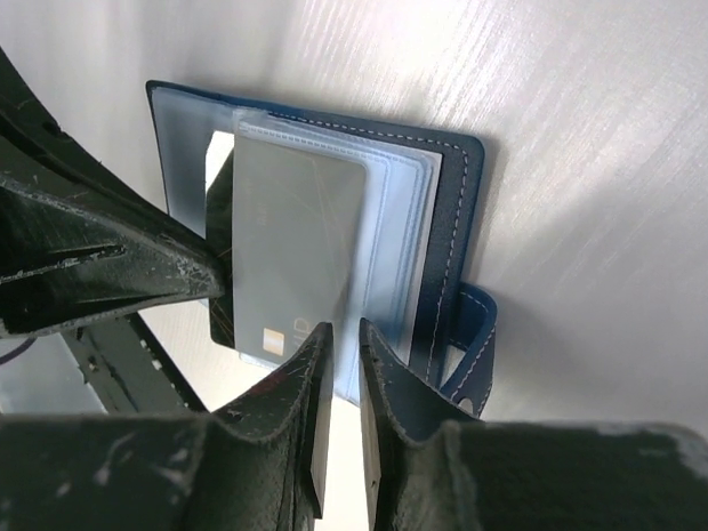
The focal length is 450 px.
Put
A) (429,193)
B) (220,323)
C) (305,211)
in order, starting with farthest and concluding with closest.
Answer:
1. (220,323)
2. (305,211)
3. (429,193)

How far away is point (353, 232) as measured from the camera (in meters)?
0.136

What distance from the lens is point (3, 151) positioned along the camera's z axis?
13.9 cm

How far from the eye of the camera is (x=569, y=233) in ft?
0.350

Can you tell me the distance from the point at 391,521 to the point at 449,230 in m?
0.076

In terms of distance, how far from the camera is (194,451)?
3.2 centimetres

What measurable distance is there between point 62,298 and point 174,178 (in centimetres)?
6.2

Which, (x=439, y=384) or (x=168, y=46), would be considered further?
(x=168, y=46)

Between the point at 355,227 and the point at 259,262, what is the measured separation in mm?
42

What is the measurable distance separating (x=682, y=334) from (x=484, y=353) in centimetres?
4.3

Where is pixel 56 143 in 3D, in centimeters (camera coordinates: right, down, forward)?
(-10.3, -4.2, 15.5)

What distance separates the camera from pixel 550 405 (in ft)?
0.392

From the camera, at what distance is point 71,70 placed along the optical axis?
27.5 centimetres

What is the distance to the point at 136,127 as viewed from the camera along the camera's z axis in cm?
23.6

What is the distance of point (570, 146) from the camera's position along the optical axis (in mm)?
102

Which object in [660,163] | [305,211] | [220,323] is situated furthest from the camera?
[220,323]

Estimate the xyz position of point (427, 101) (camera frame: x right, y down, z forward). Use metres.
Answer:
(0.020, -0.045, 0.123)

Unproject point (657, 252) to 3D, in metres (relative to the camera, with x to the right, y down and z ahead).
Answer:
(0.066, -0.003, 0.096)

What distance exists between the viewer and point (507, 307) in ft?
0.397

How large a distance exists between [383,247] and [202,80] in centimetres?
11.6

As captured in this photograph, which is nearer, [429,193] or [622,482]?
[622,482]

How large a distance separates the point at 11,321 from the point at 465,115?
6.59 inches

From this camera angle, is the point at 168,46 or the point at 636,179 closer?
the point at 636,179
